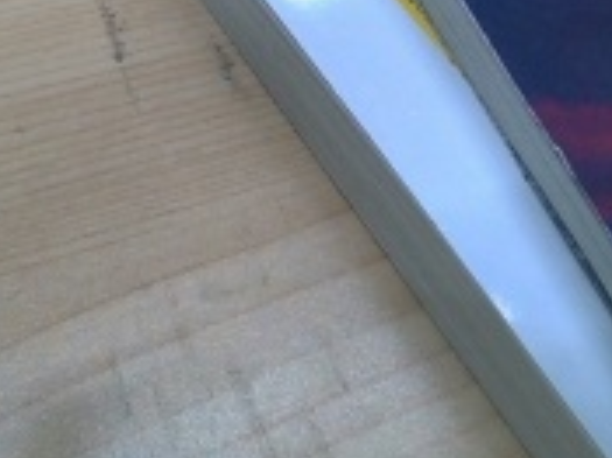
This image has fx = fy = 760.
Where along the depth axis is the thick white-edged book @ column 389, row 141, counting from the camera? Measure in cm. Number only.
13.1
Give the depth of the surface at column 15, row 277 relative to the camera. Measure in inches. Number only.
5.2
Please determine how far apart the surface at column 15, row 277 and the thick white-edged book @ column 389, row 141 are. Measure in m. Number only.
0.070
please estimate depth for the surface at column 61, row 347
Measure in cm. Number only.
12.8
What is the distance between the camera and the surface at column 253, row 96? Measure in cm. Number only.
15.7
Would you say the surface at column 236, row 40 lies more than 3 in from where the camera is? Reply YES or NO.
YES
